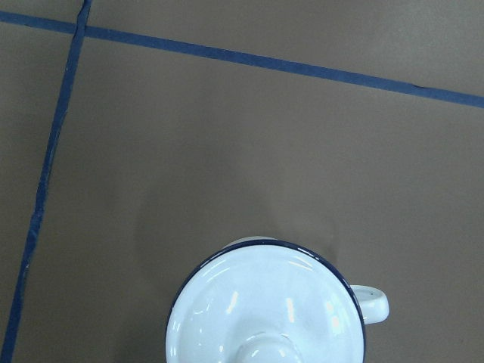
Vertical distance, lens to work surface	30cm
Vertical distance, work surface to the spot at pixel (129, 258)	0cm
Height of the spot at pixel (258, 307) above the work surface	11cm
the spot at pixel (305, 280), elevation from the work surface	11cm
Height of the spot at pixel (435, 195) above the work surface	0cm
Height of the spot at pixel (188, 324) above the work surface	10cm
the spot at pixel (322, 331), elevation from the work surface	11cm
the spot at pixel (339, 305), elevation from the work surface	11cm
